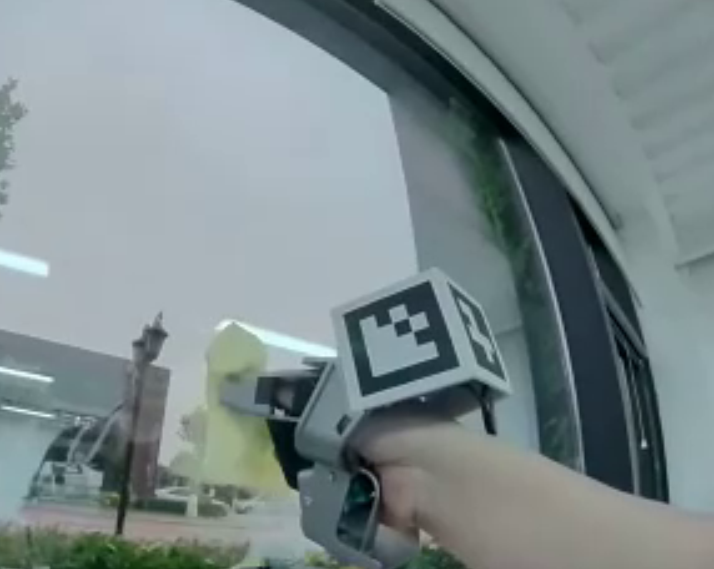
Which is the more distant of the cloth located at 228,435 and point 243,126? Point 243,126.
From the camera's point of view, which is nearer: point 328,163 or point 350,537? Point 350,537.
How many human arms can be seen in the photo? One
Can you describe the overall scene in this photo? A person's arm reaches in from the right, holding a grey gripper device topped with a cube bearing black-and-white markers. The gripper presses something yellow against a large window. Greenery, a lamp post and a grey sky are visible in the view through the glass, along with reflections of bright strip lights.
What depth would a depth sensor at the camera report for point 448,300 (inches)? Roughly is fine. About 8 inches.
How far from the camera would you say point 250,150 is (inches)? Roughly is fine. About 30 inches.
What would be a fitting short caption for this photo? Wiping a window with a gripper
